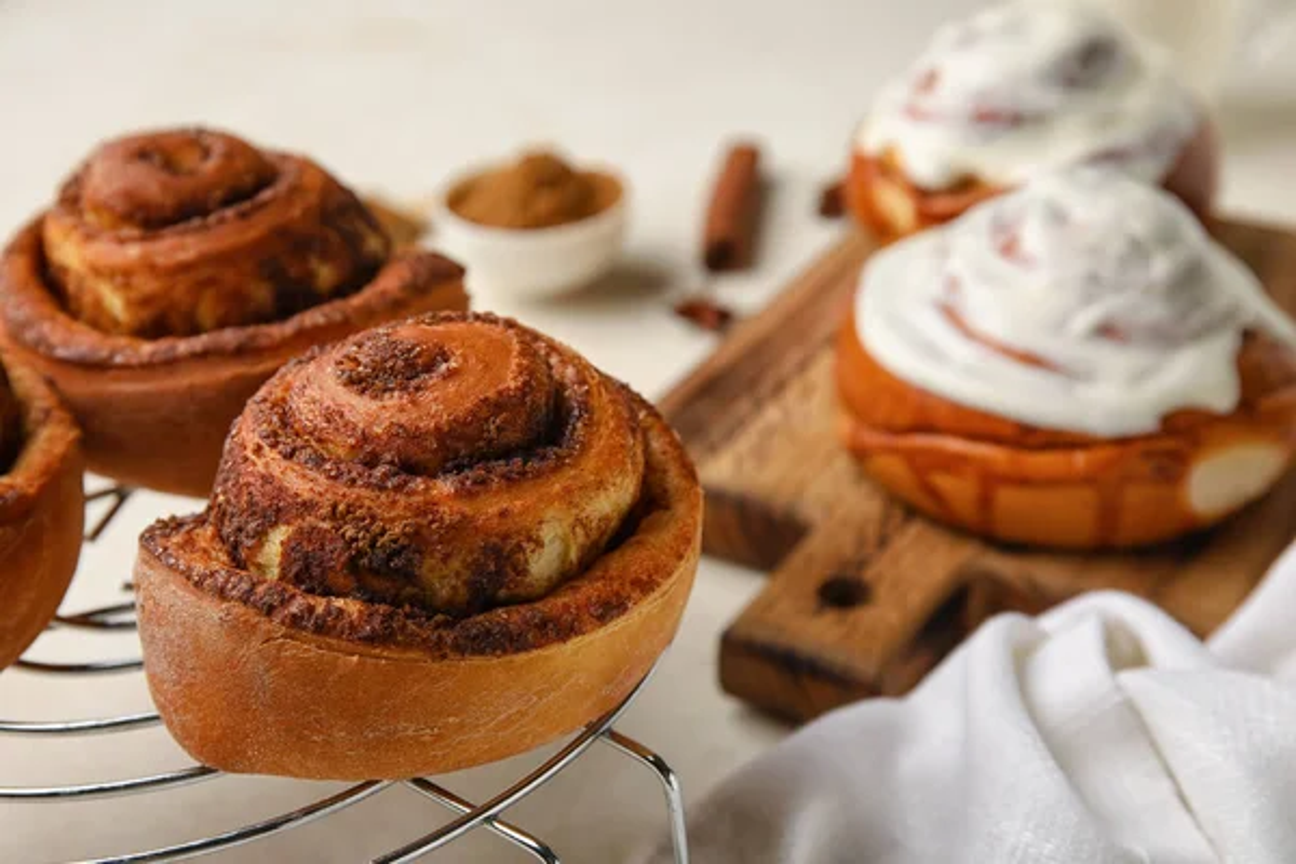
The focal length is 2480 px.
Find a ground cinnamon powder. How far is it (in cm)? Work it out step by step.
Pixel: (534, 193)
Edge pixels: (448, 201), (618, 189)
Apparent size = √((618 − 448)² + (201 − 189)²) = 170 px
Actual size ≈ 5.4 cm
Depth = focal length × actual size ÷ apparent size = 2480 × 5.4 ÷ 170 = 78.8 cm
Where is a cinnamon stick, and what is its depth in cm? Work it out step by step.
Pixel: (733, 212)
Edge pixels: (722, 268), (746, 143)
Apparent size = √((746 − 722)² + (268 − 143)²) = 127 px
Actual size ≈ 4.3 cm
Depth = focal length × actual size ÷ apparent size = 2480 × 4.3 ÷ 127 = 84.0 cm
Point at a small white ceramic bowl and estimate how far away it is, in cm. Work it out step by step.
Pixel: (530, 249)
Edge pixels: (433, 245), (621, 247)
Apparent size = √((621 − 433)² + (247 − 245)²) = 188 px
Actual size ≈ 5.9 cm
Depth = focal length × actual size ÷ apparent size = 2480 × 5.9 ÷ 188 = 77.8 cm
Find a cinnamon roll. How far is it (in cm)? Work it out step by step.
Pixel: (417, 560)
Edge pixels: (150, 677), (681, 448)
Apparent size = √((681 − 150)² + (677 − 448)²) = 578 px
Actual size ≈ 11.0 cm
Depth = focal length × actual size ÷ apparent size = 2480 × 11.0 ÷ 578 = 47.2 cm
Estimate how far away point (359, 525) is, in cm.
46.5
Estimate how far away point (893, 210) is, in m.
0.767
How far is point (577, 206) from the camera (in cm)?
79.3
